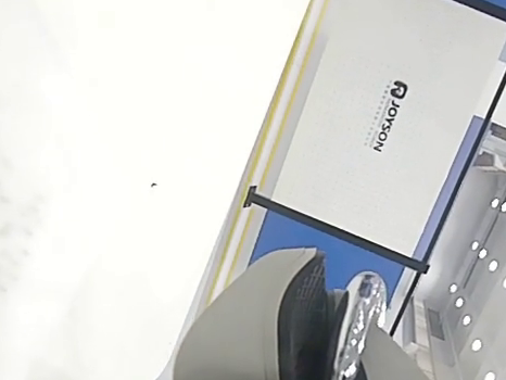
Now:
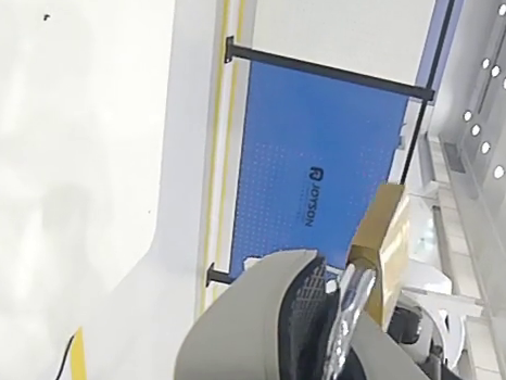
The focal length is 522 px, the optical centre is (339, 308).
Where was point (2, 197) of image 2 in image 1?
[71, 321]
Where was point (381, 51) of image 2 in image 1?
[386, 222]
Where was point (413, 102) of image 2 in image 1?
[408, 272]
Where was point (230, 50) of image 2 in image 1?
[251, 197]
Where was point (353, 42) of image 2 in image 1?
[362, 212]
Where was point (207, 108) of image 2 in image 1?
[219, 242]
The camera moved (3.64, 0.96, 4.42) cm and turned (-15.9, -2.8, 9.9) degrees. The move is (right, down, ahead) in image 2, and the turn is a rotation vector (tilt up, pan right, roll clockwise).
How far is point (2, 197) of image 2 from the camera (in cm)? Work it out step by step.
Same point in image 1: (71, 321)
Lens distortion: too large to triangulate
Estimated depth: about 32.0 cm
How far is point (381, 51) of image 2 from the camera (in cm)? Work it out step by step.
Same point in image 1: (386, 222)
Lens distortion: small
With the camera's turn undone = (386, 222) rotated by (15.9, 2.8, -9.9) degrees = (387, 51)
Disparity in x = 387 - 381 = 6 px, too small to triangulate
Estimated depth: about 287.1 cm
